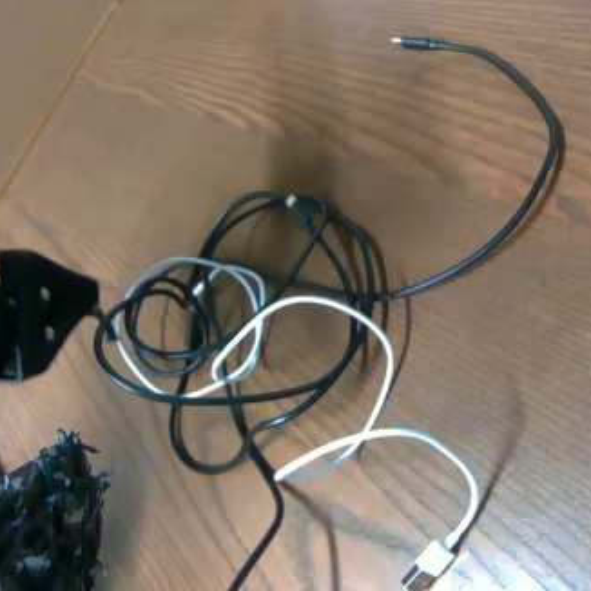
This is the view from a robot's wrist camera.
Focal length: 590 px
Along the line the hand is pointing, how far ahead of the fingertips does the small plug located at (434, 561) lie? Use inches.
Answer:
~4.9 in
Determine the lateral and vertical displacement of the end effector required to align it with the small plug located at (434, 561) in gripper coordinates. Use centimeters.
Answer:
3.2 cm to the right; 17.8 cm down
